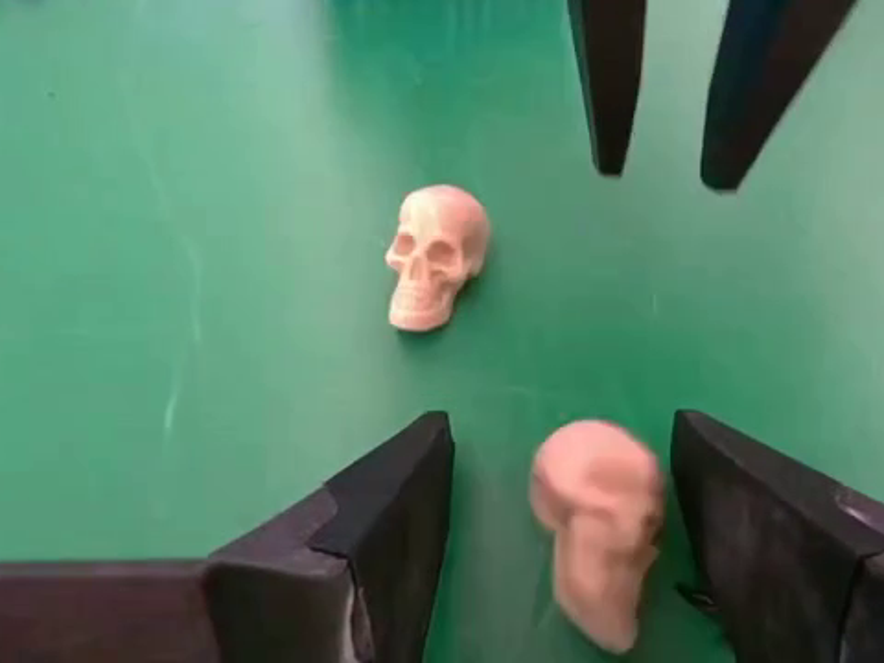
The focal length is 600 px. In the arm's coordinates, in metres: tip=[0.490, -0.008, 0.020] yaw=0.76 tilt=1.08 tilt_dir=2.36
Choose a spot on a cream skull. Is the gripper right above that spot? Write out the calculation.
Cream skull: at (597, 525)
Spot straight below the gripper: (561, 439)
Offset right in the image ~ 0.005 m
Offset up in the image ~ -0.017 m
Image right, in the arm's axes = (cos(yaw), sin(yaw)) = (cos(0.76), sin(0.76)) = (0.725, 0.689)
Image up, in the arm's axes = (-sin(yaw), cos(yaw)) = (-0.689, 0.725)
Move = offset right * image right + offset up * image up = 0.005 * (0.725, 0.689) + (-0.017) * (-0.689, 0.725) = (0.015, -0.009) m
Goal = tip + move = (0.490, -0.008) + (0.015, -0.009) = (0.505, -0.017) m
Length of the move = sqrt(0.015**2 + (-0.009)**2) = 0.017 m
Lined up (within 0.02 m)? 0.017 < 0.02, so yes
